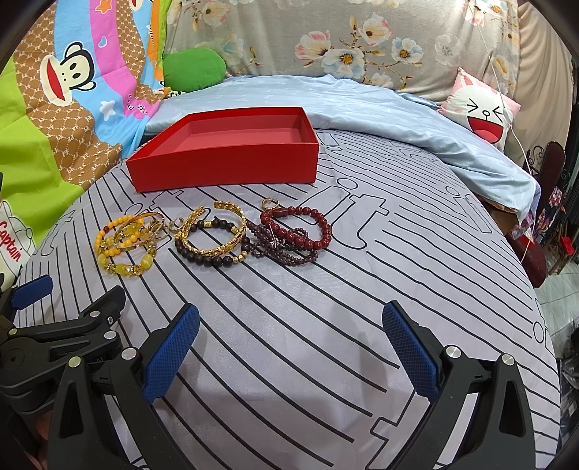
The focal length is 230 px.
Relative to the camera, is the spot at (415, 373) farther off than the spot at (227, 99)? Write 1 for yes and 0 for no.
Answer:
0
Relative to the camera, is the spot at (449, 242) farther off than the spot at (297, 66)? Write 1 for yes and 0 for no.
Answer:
0
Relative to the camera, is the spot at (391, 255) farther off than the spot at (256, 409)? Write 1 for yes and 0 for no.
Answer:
1
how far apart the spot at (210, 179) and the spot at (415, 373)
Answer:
26.3 cm
